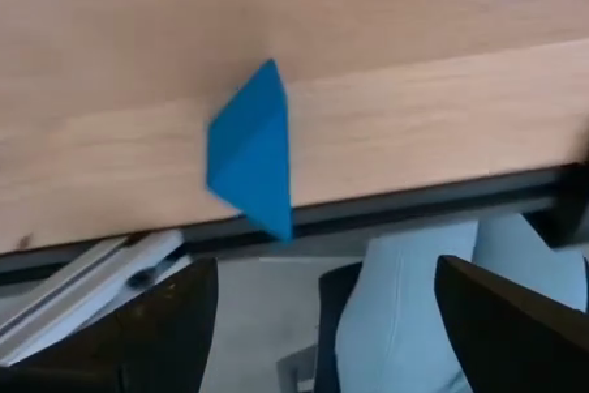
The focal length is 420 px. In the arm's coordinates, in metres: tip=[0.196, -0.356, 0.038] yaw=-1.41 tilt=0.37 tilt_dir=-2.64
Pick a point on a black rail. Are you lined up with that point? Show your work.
Black rail: at (411, 206)
Spot straight below the gripper: (299, 186)
Offset right in the image ~ 0.041 m
Offset up in the image ~ -0.014 m
Image right, in the arm's axes = (cos(yaw), sin(yaw)) = (cos(-1.41), sin(-1.41)) = (0.160, -0.987)
Image up, in the arm's axes = (-sin(yaw), cos(yaw)) = (0.987, 0.160)
Move = offset right * image right + offset up * image up = 0.041 * (0.160, -0.987) + (-0.014) * (0.987, 0.160) = (-0.007, -0.043) m
Target = tip + move = (0.196, -0.356) + (-0.007, -0.043) = (0.189, -0.399) m
Length of the move = sqrt((-0.007)**2 + (-0.043)**2) = 0.044 m
Lined up (within 0.02 m)? 0.044 >= 0.02, so no
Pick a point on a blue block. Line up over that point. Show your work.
Blue block: at (250, 146)
Spot straight below the gripper: (299, 186)
Offset right in the image ~ -0.015 m
Offset up in the image ~ 0.032 m
Image right, in the arm's axes = (cos(yaw), sin(yaw)) = (cos(-1.41), sin(-1.41)) = (0.160, -0.987)
Image up, in the arm's axes = (-sin(yaw), cos(yaw)) = (0.987, 0.160)
Move = offset right * image right + offset up * image up = -0.015 * (0.160, -0.987) + 0.032 * (0.987, 0.160) = (0.029, 0.020) m
Target = tip + move = (0.196, -0.356) + (0.029, 0.020) = (0.225, -0.336) m
Length of the move = sqrt(0.029**2 + 0.020**2) = 0.035 m
Lined up before the move (within 0.02 m)? 0.035 >= 0.02, so no
